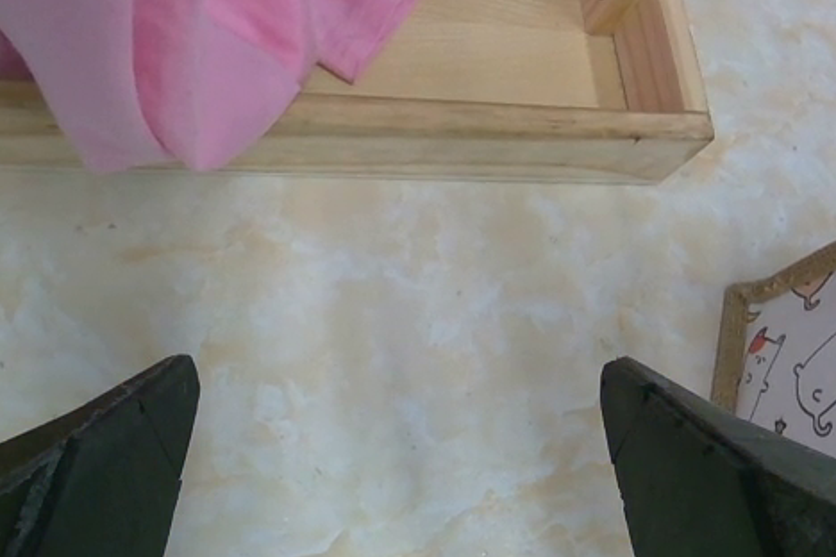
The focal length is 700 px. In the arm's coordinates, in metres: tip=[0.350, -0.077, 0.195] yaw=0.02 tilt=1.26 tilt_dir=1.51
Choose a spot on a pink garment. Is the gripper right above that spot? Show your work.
Pink garment: pixel (172, 0)
Spot straight below the gripper: (319, 474)
Offset right in the picture ≈ -0.057 m
Offset up in the picture ≈ 0.092 m
Picture right, in the arm's axes = (cos(yaw), sin(yaw)) = (cos(0.02), sin(0.02)) = (1.000, 0.020)
Picture up, in the arm's axes = (-sin(yaw), cos(yaw)) = (-0.020, 1.000)
Move = offset right · picture right + offset up · picture up = -0.057 · (1.000, 0.020) + 0.092 · (-0.020, 1.000) = (-0.059, 0.091) m
Goal = tip + move = (0.350, -0.077) + (-0.059, 0.091) = (0.291, 0.014) m
Length of the move = √((-0.059)² + 0.091²) = 0.108 m
Lined up (within 0.02 m)? 0.108 ≥ 0.02, so no
